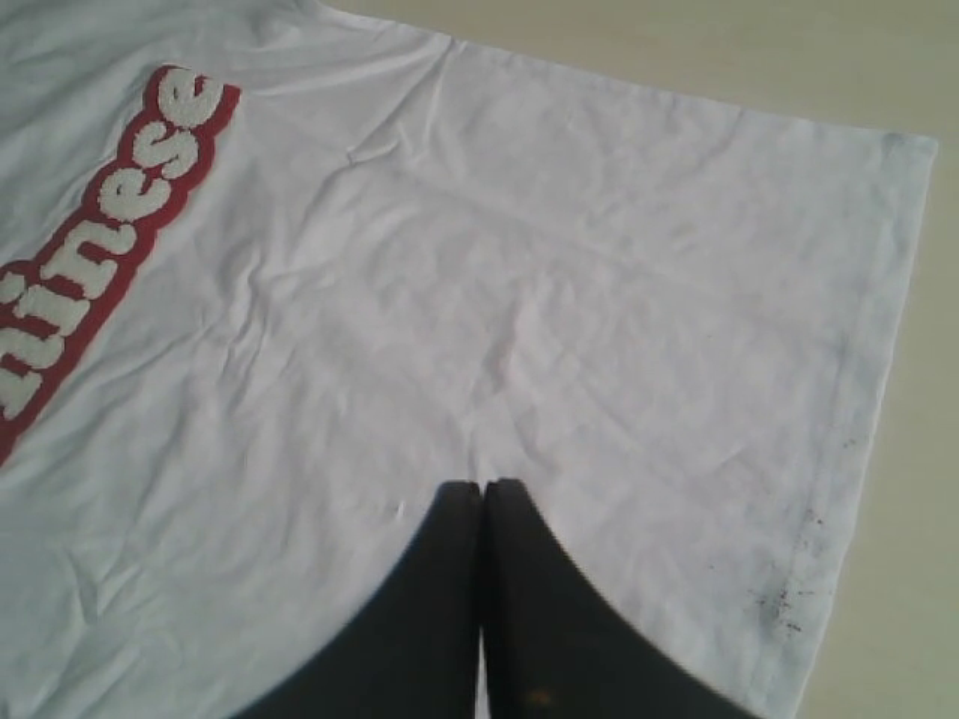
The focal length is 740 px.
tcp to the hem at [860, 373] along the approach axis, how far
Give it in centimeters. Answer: The hem at [860, 373] is 22.8 centimeters ahead.
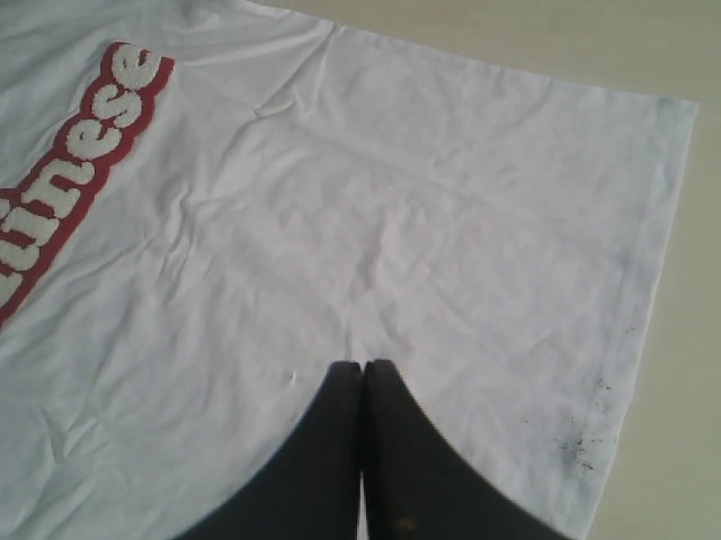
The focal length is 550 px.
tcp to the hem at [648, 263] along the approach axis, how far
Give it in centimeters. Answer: The hem at [648, 263] is 23.6 centimeters ahead.
